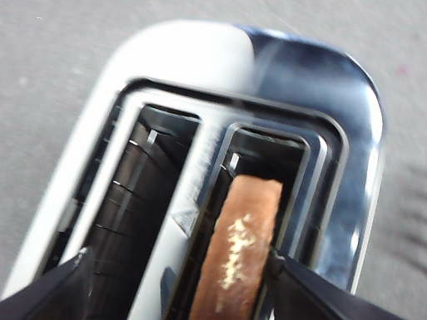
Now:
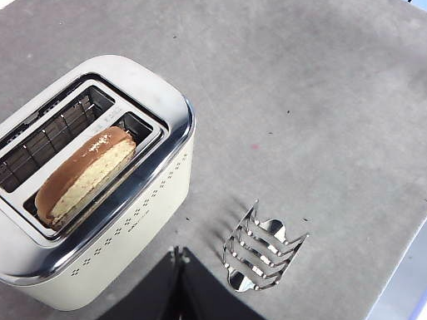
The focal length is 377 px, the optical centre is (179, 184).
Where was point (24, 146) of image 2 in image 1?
[84, 269]
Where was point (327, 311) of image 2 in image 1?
out of view
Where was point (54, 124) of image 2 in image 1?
[110, 203]
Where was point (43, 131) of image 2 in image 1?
[100, 226]
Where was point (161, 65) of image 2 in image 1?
[198, 10]
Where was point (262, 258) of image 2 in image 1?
out of view
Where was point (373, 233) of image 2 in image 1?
out of view
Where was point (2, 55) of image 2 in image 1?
out of view
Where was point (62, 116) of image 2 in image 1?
[116, 184]
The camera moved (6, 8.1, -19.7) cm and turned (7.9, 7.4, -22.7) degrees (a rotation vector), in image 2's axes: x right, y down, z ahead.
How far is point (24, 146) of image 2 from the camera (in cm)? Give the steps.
Match in image 1: (84, 269)
Lens distortion: small
Corrected for the turn = (84, 269) rotated by (-7.9, -7.4, 22.7) degrees = (-12, 272)
Parallax in y = 272 − 146 = 126 px
Pixels from centre = 272 − 184 = 88 px
Depth = (focal length × move down − pixels from centre × move ahead) ÷ parallax = (377 × 8.1 − 88 × (-19.7)) ÷ 126 = (3053.7 − (-1733.6)) ÷ 126 = 4787.3 ÷ 126 = 38.0 cm
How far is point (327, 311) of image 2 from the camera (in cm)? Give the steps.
Match in image 1: out of view, so can't triangulate
Depth by eye ≈ 47.9 cm
